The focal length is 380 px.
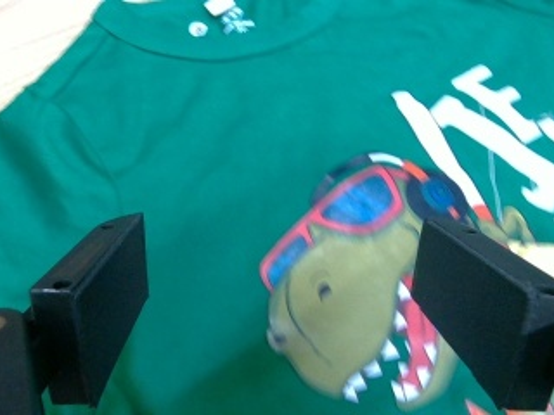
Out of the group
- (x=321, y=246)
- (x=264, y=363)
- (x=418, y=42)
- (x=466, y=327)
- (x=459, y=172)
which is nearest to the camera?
(x=466, y=327)

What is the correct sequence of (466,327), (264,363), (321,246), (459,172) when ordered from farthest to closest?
(459,172) > (321,246) > (264,363) > (466,327)

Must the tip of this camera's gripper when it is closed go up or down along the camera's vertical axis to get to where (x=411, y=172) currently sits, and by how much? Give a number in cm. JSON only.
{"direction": "up", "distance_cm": 2.4}

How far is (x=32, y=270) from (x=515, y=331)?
0.155 metres

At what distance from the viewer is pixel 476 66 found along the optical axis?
0.711ft

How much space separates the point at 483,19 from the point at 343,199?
16.2 cm

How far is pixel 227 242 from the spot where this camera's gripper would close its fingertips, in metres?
0.041

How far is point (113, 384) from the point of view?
12.5 centimetres

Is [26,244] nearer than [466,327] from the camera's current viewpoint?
No

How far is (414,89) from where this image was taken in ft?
0.671

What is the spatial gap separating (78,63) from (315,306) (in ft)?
0.571

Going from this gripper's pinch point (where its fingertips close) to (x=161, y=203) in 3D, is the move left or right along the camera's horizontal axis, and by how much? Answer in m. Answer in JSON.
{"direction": "left", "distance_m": 0.048}

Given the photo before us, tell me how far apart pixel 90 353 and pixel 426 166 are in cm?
16.0

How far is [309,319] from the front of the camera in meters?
0.140

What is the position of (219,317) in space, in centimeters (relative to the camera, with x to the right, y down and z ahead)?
(-2.1, 4.0, 13.6)

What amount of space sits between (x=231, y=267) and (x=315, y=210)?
0.143 feet

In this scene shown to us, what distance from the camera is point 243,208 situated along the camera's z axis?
6.23 inches

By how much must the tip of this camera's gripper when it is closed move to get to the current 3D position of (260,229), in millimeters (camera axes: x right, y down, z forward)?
(-6, 1, 41)

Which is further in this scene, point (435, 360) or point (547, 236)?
point (547, 236)

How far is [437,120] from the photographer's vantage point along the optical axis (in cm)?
19.5

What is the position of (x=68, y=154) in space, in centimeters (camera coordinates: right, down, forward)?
(-9.4, -2.4, 16.1)

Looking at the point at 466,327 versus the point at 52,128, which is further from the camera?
the point at 52,128

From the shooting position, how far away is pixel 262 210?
160 mm

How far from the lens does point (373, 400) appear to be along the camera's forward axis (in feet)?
0.429

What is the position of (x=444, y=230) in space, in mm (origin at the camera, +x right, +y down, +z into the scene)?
(37, 5, 88)

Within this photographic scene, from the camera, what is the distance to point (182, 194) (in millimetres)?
158

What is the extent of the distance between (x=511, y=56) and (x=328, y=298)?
18.2cm
